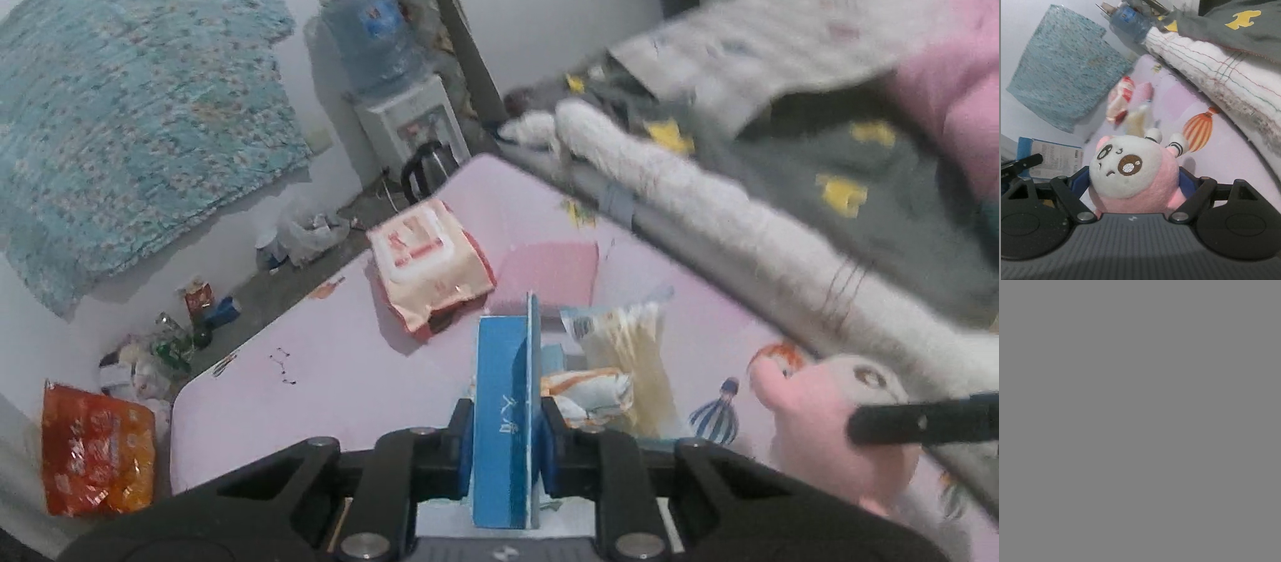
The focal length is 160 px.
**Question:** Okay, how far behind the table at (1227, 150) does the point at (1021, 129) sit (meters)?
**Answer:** 1.27

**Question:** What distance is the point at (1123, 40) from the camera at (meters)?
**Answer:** 1.42

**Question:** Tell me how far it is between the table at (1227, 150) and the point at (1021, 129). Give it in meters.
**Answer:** 1.92

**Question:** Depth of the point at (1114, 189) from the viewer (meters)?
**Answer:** 0.10

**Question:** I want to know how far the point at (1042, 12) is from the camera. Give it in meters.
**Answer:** 1.05

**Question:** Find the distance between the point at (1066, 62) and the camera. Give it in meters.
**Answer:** 1.45

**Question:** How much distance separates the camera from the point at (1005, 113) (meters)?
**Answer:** 1.38

